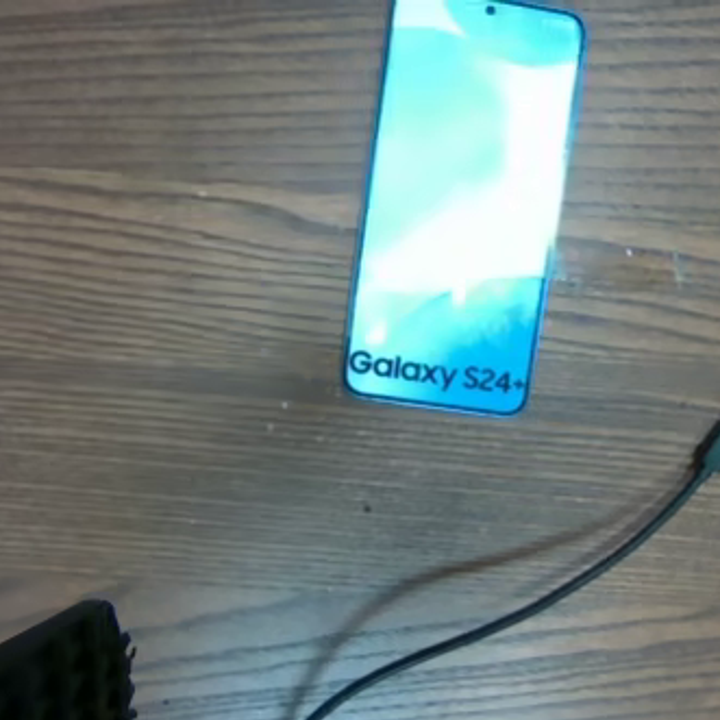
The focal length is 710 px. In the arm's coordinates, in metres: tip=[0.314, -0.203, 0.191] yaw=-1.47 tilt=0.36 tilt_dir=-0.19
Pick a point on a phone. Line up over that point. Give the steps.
Phone: at (466, 207)
Spot straight below the gripper: (414, 421)
Offset right in the picture: about 0.020 m
Offset up in the picture: about 0.085 m
Picture right, in the arm's axes = (cos(yaw), sin(yaw)) = (cos(-1.47), sin(-1.47)) = (0.101, -0.995)
Picture up, in the arm's axes = (-sin(yaw), cos(yaw)) = (0.995, 0.101)
Move = offset right * picture right + offset up * picture up = 0.020 * (0.101, -0.995) + 0.085 * (0.995, 0.101) = (0.087, -0.011) m
Target = tip + move = (0.314, -0.203) + (0.087, -0.011) = (0.401, -0.214) m
Length of the move = sqrt(0.087^2 + (-0.011)^2) = 0.088 m
Lined up already (within 0.02 m)? 0.088 >= 0.02, so no
